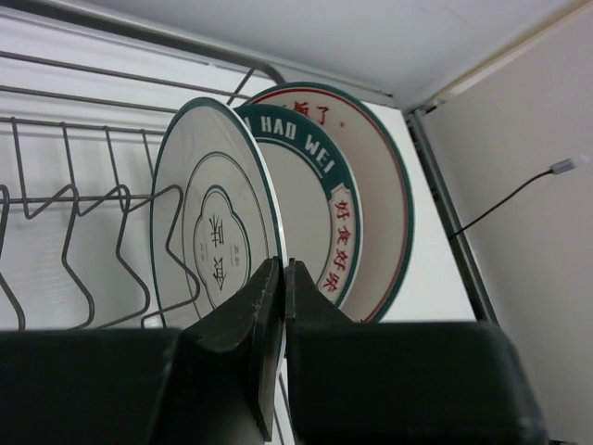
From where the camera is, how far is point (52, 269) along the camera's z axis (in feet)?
0.851

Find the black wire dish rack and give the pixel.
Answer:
(65, 199)

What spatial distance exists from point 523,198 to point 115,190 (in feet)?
2.521

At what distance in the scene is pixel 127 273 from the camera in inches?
11.44

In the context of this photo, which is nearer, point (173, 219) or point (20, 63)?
point (173, 219)

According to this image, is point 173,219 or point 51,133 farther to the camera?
point 51,133

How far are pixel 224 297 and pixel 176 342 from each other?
0.150 m

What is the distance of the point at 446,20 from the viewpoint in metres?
0.602

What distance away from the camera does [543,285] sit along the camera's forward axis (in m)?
0.732

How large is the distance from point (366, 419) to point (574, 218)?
2.761 feet

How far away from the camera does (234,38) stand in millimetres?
492

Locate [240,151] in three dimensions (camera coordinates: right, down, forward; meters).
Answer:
(-0.027, -0.032, 0.164)

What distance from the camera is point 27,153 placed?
0.897 feet

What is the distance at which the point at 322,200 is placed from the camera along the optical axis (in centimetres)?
24.4

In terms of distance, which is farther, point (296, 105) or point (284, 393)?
point (284, 393)

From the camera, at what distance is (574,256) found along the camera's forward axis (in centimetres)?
69.1

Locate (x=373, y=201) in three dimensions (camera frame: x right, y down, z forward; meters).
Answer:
(0.047, -0.013, 0.229)

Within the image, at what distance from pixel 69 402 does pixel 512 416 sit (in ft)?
0.119
